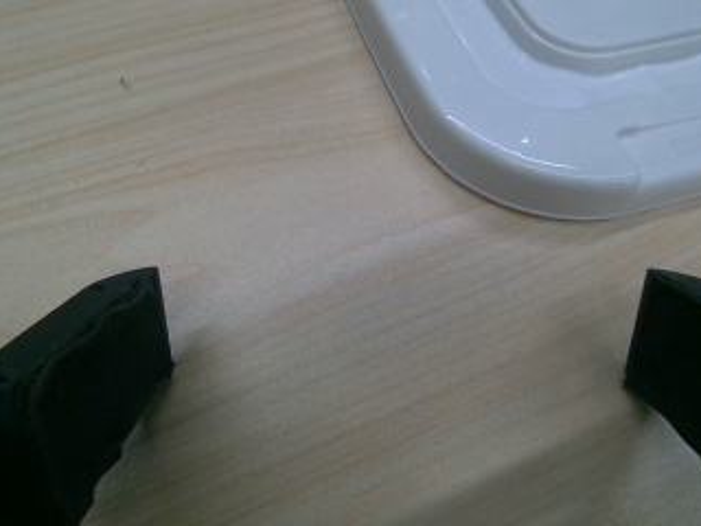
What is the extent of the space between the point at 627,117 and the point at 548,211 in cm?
3.0

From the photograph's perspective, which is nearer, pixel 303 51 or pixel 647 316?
pixel 647 316

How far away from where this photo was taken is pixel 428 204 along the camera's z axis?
11.5 centimetres

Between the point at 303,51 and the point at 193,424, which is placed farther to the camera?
the point at 303,51

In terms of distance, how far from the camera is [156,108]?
129mm

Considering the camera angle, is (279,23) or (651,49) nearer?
(651,49)

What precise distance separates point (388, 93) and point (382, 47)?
0.012 metres

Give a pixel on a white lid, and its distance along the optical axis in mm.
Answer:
(570, 132), 107 mm

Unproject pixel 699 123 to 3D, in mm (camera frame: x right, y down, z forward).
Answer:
(84, -33, 112)

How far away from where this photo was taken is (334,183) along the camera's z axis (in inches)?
4.63

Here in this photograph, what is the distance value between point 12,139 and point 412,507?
132mm

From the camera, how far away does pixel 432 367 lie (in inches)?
3.83

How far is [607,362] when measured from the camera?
9.7 cm

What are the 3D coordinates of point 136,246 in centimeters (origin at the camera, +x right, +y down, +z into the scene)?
(-4.9, -0.4, 11.0)

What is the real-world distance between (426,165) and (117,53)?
96 millimetres

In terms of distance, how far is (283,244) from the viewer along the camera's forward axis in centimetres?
11.0

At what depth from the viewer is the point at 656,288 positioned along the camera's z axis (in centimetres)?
7.6

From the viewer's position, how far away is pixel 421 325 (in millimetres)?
101
